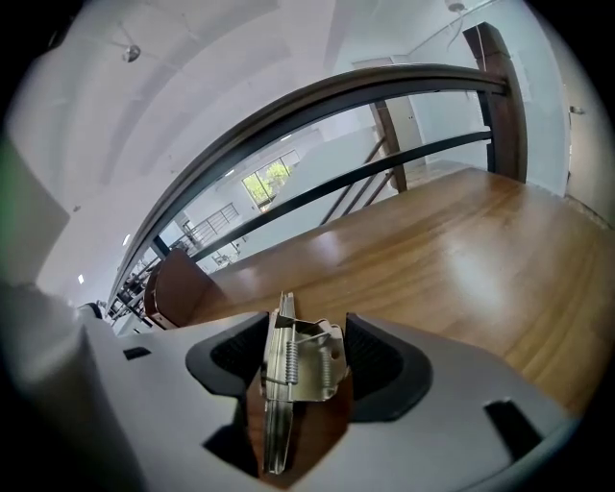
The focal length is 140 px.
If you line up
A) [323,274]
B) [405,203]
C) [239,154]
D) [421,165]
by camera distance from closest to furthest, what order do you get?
[323,274] → [405,203] → [239,154] → [421,165]

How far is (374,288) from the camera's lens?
0.146 meters

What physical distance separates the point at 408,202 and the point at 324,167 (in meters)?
1.698

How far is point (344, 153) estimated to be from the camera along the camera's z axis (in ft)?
5.293

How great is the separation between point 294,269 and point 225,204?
7.866 m

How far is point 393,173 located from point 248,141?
6.638 feet

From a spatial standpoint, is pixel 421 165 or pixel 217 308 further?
pixel 421 165

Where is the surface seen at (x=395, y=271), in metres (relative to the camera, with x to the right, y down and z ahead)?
(0.100, 0.033, 0.149)

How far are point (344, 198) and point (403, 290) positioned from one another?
1.931 m

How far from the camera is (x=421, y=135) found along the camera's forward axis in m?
2.190

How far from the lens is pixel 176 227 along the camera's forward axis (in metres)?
4.953

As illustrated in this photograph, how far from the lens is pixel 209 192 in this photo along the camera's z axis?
235.91 inches

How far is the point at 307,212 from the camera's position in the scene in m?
2.000

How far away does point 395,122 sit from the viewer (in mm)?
2161

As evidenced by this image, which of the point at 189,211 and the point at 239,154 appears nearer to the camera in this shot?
the point at 239,154

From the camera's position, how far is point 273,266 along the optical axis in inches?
11.27

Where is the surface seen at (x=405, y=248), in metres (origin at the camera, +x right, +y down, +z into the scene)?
(0.126, 0.008, 0.167)

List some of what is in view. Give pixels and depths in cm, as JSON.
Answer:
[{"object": "bench", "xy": [432, 259], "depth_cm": 13.3}]
